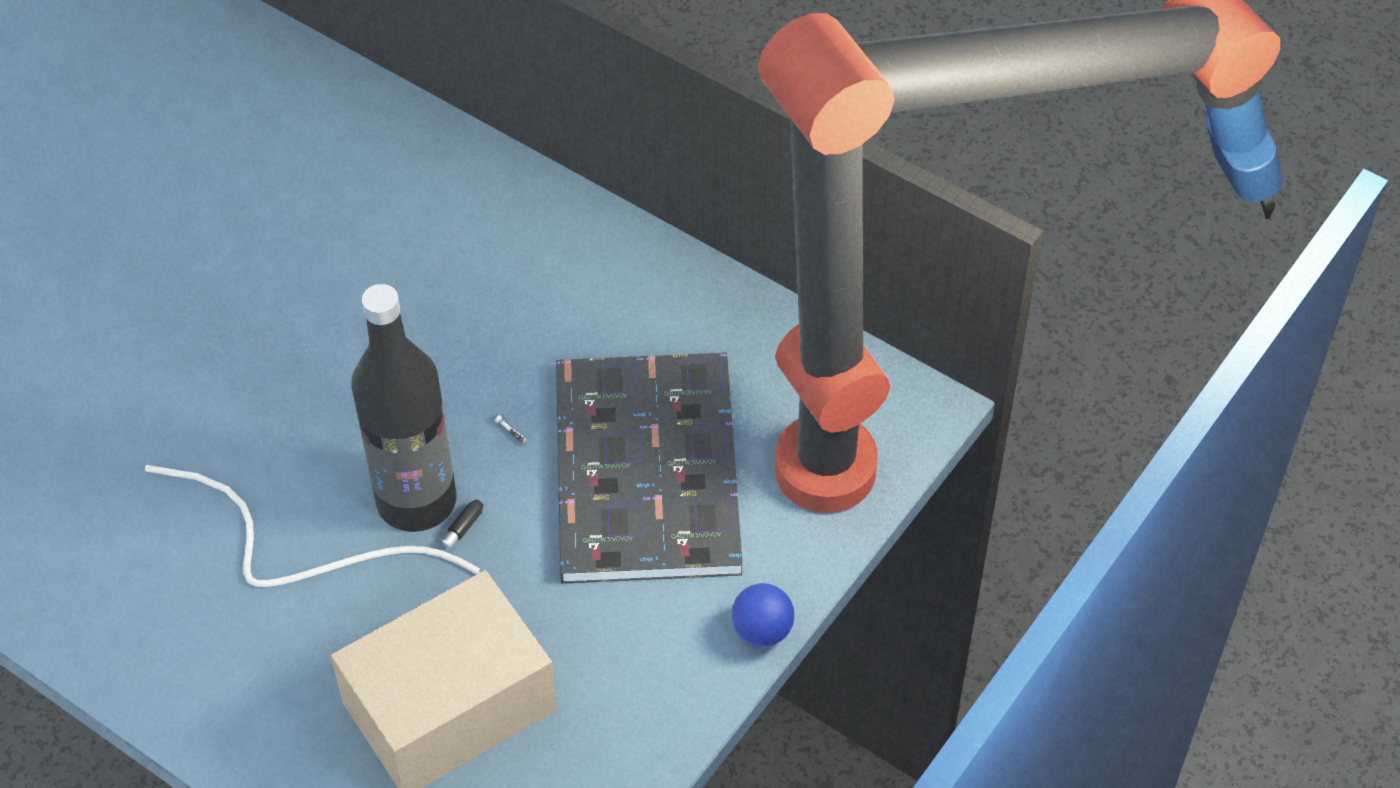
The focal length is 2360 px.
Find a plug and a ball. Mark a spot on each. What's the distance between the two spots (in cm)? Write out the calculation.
Plug: at (463, 522), depth ≈ 218.3 cm
Ball: at (762, 615), depth ≈ 207.9 cm
Difference across the image ≈ 28.4 cm
Depth difference = 218.3 - 207.9 = 10.4 cm
Total distance = √(difference across the image² + depth difference²) = √(28.4² + 10.4²) = 30.2 cm
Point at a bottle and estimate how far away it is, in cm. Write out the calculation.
Location: (402, 421)
Edge pixels: (357, 414), (441, 400)
Size in pixels = √((441 - 357)² + (414 - 400)²) = 85 px
Real size ≈ 7.4 cm
Distance = focal length · real size / size in pixels = 2360 · 7.4 / 85 = 205.5 cm
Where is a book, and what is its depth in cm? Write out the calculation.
Location: (646, 469)
Edge pixels: (558, 471), (734, 463)
Size in pixels = √((734 - 558)² + (471 - 463)²) = 176 px
Real size ≈ 16.5 cm
Distance = focal length · real size / size in pixels = 2360 · 16.5 / 176 = 221.2 cm
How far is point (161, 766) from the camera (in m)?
2.05
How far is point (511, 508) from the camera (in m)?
2.21
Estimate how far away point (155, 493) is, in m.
2.22
